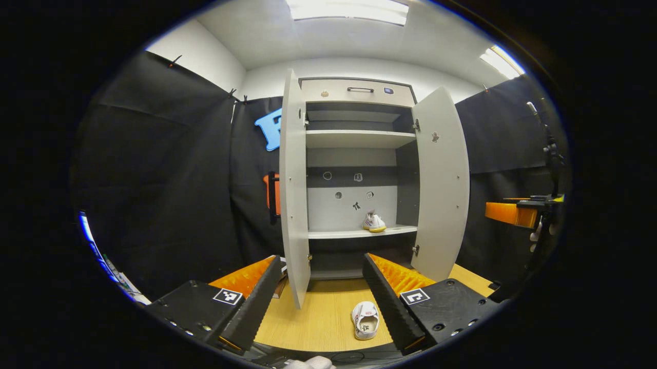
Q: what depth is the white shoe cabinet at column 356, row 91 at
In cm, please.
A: 57.9 cm.
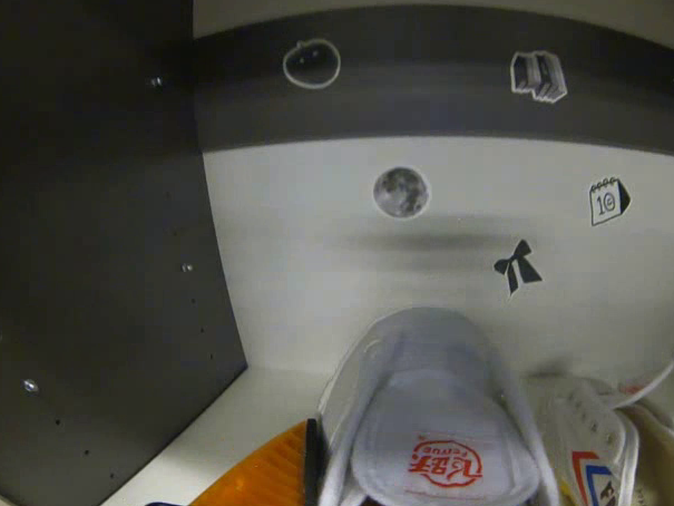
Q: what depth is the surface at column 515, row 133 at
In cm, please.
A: 21.4 cm.
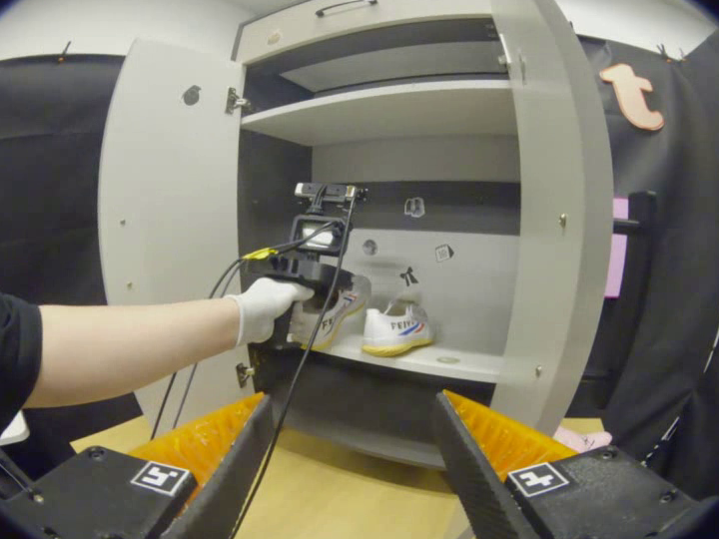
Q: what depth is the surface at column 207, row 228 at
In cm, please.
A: 48.5 cm.
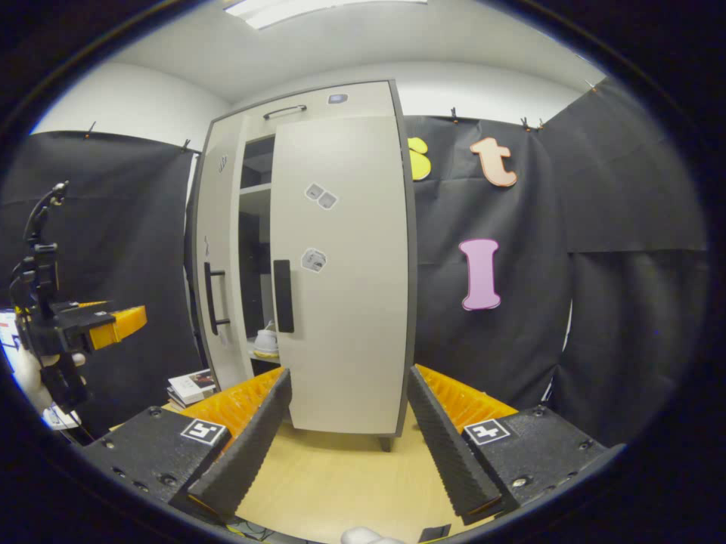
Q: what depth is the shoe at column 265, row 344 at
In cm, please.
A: 49.3 cm.
